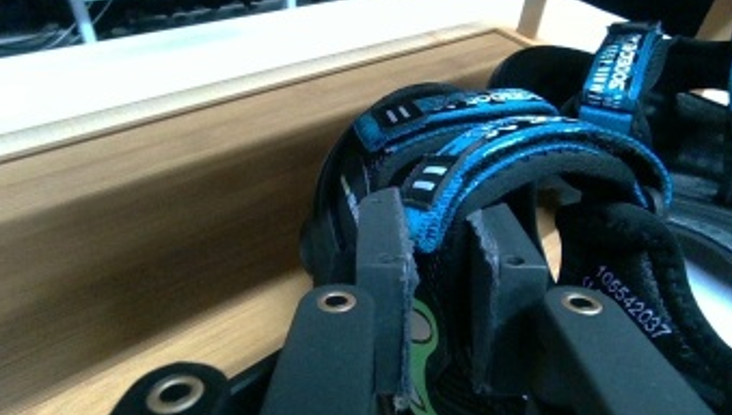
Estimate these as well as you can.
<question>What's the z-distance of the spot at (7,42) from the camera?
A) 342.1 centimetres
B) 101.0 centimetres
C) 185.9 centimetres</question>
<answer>C</answer>
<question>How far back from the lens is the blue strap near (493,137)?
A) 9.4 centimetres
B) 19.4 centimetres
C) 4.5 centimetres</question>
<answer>A</answer>
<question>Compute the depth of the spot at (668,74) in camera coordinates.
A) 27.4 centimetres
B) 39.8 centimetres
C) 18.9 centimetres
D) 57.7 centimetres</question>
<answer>C</answer>
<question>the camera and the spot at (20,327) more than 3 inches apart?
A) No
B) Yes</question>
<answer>B</answer>
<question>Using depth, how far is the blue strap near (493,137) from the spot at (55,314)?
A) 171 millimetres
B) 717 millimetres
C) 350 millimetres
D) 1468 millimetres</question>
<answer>A</answer>
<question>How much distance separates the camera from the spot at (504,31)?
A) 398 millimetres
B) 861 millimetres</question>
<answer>A</answer>
